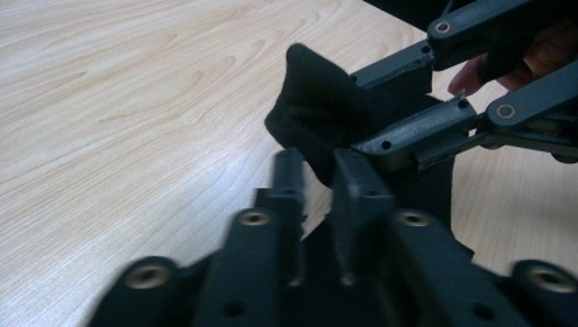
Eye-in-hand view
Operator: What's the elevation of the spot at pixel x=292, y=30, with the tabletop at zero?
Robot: It's 0.0cm up.
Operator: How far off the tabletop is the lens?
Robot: It's 17.9cm up.
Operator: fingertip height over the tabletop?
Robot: The tips are 8.9cm up.
